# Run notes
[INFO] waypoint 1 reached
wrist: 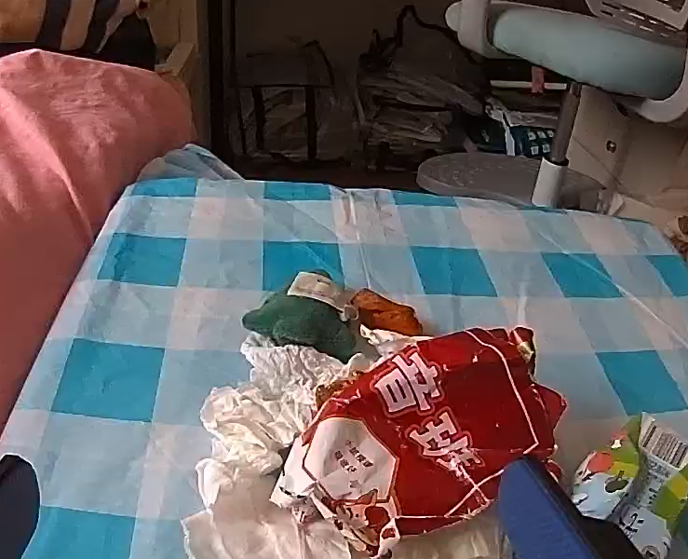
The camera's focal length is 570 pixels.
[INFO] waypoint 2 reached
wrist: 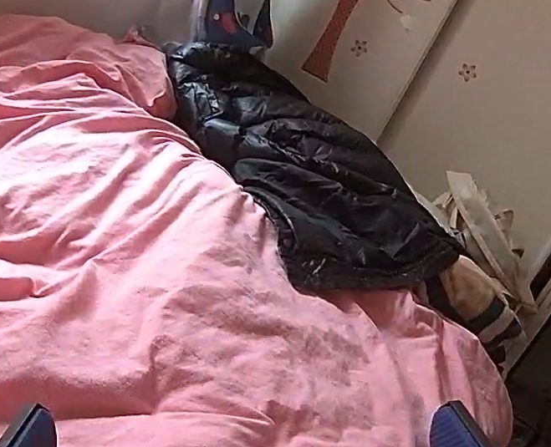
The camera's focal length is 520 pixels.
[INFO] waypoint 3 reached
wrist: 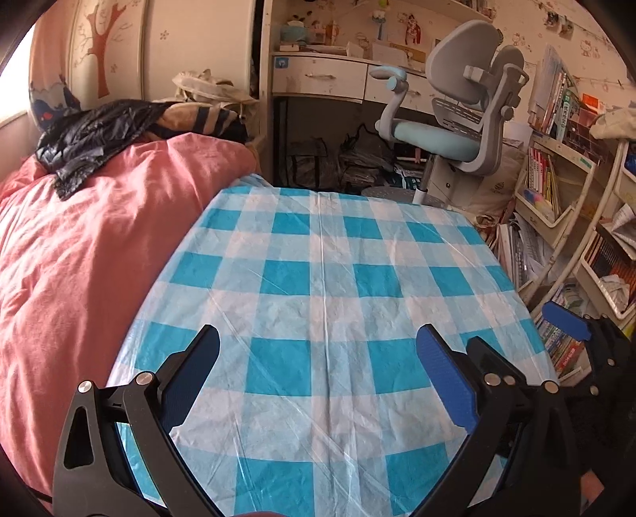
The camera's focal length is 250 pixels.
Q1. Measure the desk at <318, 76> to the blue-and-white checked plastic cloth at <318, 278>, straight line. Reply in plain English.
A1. The segment joining the desk at <318, 76> and the blue-and-white checked plastic cloth at <318, 278> has a length of 99.8 cm.

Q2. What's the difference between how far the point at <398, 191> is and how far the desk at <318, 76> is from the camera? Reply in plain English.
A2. The additional distance from the camera to the point at <398, 191>, beyond the desk at <318, 76>, is 28.5 cm.

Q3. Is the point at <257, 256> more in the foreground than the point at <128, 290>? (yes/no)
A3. no

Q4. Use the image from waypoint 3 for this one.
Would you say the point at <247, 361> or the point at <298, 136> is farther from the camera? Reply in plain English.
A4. Of the point at <247, 361> and the point at <298, 136>, the more remote from the camera is the point at <298, 136>.

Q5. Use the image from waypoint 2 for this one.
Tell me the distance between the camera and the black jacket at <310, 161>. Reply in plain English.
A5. The distance from the camera to the black jacket at <310, 161> is 93.7 cm.

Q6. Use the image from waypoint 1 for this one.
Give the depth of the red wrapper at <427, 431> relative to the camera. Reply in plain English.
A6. The red wrapper at <427, 431> lies at roughly 24.5 cm from the camera.

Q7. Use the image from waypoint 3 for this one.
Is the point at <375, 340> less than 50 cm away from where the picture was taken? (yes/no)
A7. yes

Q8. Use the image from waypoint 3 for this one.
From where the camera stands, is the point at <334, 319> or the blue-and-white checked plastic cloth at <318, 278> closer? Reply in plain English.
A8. Of the two, the point at <334, 319> and the blue-and-white checked plastic cloth at <318, 278>, the one nearest the camera is the point at <334, 319>.

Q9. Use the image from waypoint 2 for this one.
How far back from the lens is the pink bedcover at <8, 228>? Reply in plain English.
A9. In camera coordinates, the pink bedcover at <8, 228> has a depth of 49.1 cm.

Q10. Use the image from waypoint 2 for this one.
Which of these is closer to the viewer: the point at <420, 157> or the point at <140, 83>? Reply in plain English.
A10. Of the point at <420, 157> and the point at <140, 83>, the camera is closer to the point at <140, 83>.

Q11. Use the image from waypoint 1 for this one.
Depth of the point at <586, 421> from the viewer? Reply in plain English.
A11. The distance from the camera to the point at <586, 421> is 30.9 cm.

